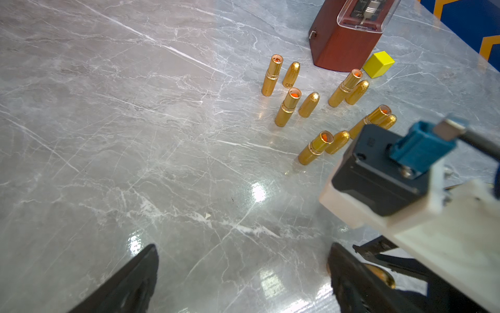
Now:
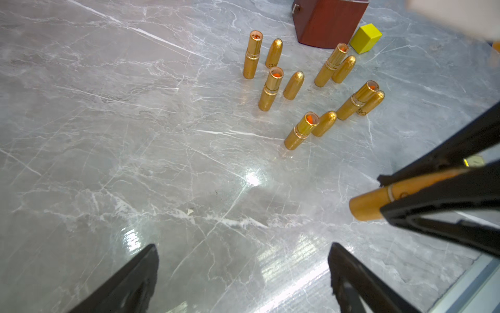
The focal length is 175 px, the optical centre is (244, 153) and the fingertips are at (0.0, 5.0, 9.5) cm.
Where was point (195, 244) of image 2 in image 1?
[211, 247]
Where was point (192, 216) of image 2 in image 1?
[209, 220]
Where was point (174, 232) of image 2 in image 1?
[192, 234]
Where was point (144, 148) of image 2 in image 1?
[169, 154]
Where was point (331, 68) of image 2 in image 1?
[345, 91]
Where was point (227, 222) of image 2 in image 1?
[241, 228]
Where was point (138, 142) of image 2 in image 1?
[164, 148]
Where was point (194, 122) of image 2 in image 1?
[215, 133]
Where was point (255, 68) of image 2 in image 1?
[273, 87]
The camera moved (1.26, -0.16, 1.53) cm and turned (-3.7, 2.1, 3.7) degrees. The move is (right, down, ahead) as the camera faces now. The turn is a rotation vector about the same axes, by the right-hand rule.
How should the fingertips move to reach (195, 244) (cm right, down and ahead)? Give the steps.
Match in image 1: (211, 247)
Lens distortion: small
Corrected for the turn = (211, 247) rotated by (3.7, -2.1, -3.7) degrees = (211, 236)
Disparity in x = 211 - 195 = 16 px
Pixels from centre = 211 - 244 = -33 px
Depth = (focal length * move right - pixels from centre * move ahead) / disparity = (175 * 1.26 - (-33) * 1.53) / 16 = (220.5 - (-50.49)) / 16 = 270.99 / 16 = 16.9 cm
Right of the camera ≈ -4.7 cm
Down from the camera ≈ 8.3 cm
Offset = (right, down, depth) - fingertips = (-4.7, 8.3, 16.9) - (0.0, 5.0, 9.5) = (-4.7, 3.3, 7.4) cm
Is that point where the fingertips would close? no
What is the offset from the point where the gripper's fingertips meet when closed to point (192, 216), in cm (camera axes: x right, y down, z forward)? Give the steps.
Match in image 1: (209, 220)
Lens distortion: small
Corrected for the turn = (209, 220) rotated by (3.7, -2.1, -3.7) degrees = (207, 210)
Disparity in x = 207 - 192 = 15 px
Pixels from centre = 207 - 244 = -37 px
Depth = (focal length * move right - pixels from centre * move ahead) / disparity = (175 * 1.26 - (-37) * 1.53) / 15 = (220.5 - (-56.61)) / 15 = 277.11 / 15 = 18.5 cm
Right of the camera ≈ -5.5 cm
Down from the camera ≈ 6.3 cm
Offset = (right, down, depth) - fingertips = (-5.5, 6.3, 18.5) - (0.0, 5.0, 9.5) = (-5.5, 1.3, 9.0) cm
Is that point where the fingertips would close? no
